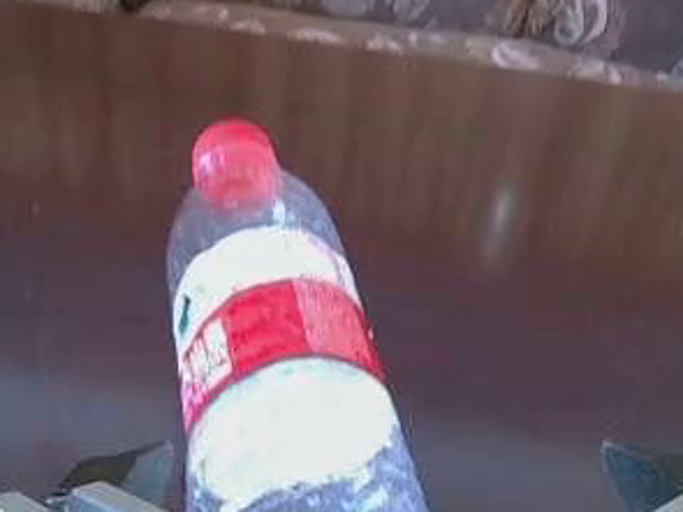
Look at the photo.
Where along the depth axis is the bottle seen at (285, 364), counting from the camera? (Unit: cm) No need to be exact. 24
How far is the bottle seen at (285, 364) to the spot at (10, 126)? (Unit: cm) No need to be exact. 24
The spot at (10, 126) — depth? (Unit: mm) 414
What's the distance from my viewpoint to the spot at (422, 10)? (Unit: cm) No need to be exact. 139
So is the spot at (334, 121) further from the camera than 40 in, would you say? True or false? False
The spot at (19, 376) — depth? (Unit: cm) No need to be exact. 31
